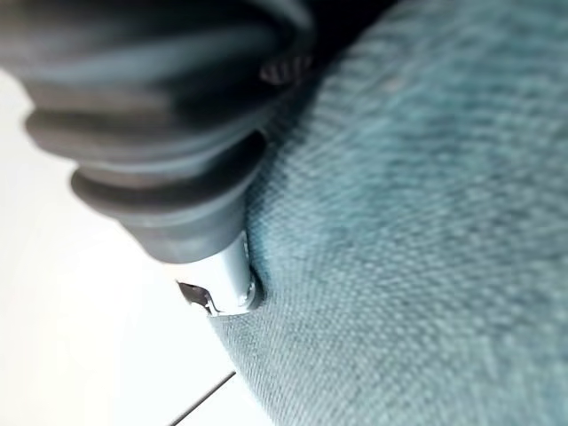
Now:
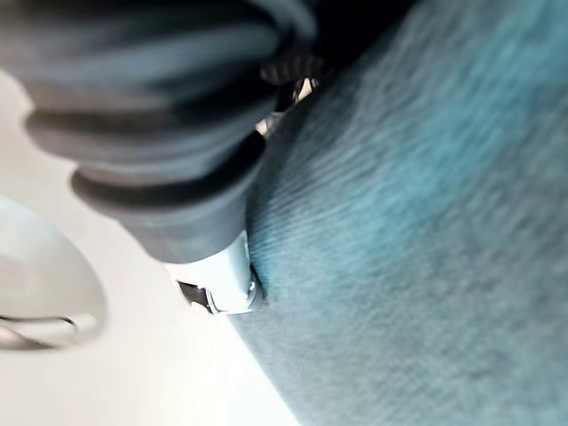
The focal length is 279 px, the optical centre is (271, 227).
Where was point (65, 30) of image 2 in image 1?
on the gripper
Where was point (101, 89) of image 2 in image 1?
on the gripper
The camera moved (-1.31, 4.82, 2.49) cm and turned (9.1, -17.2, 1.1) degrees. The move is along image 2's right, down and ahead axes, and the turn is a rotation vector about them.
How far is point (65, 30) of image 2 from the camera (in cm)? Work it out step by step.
Same point in image 1: it moves with the camera, so can't triangulate
Depth ~ 3.7 cm
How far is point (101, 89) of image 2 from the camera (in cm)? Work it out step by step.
Same point in image 1: it moves with the camera, so can't triangulate
Depth ~ 4.4 cm
